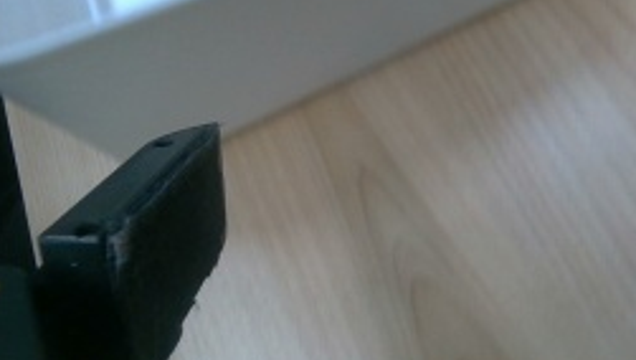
### How far back from the lens is pixel (x=376, y=201)? Reply in plain English.
Looking through the camera, pixel (x=376, y=201) is about 208 millimetres away.

### How far back from the lens is pixel (x=459, y=229)? Reply in plain English.
Looking through the camera, pixel (x=459, y=229) is about 198 millimetres away.

### How far back from the lens is the white bin near (x=264, y=6)? Reply in plain English.
Looking through the camera, the white bin near (x=264, y=6) is about 154 millimetres away.

### How far back from the lens is pixel (x=325, y=224)? Reply in plain English.
Looking through the camera, pixel (x=325, y=224) is about 209 millimetres away.

### How far back from the lens is pixel (x=292, y=44)? Reply in plain English.
Looking through the camera, pixel (x=292, y=44) is about 179 millimetres away.

### How far back from the lens is pixel (x=57, y=242)? Reply in plain English.
Looking through the camera, pixel (x=57, y=242) is about 67 millimetres away.

### Could you tell me how far apart the white bin near (x=264, y=6) and pixel (x=325, y=224) really are? Reply in plain English.
From the white bin near (x=264, y=6) to pixel (x=325, y=224) it is 87 millimetres.

### From where this photo was taken, how far away is pixel (x=257, y=140)? Reply in plain English.
The depth at pixel (x=257, y=140) is 226 millimetres.

